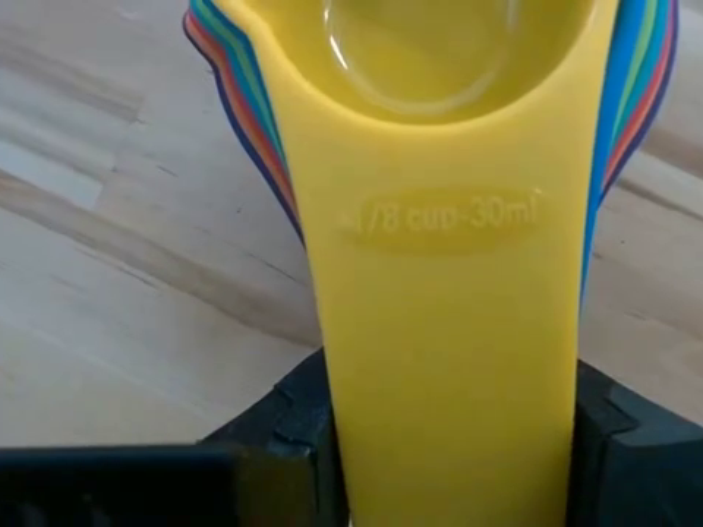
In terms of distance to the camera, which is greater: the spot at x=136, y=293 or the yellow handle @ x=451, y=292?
the spot at x=136, y=293
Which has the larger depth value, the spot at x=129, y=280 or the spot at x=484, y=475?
the spot at x=129, y=280
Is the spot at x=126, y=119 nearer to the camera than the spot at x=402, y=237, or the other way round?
the spot at x=402, y=237
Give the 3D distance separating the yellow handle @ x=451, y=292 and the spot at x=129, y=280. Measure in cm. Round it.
around 13 cm
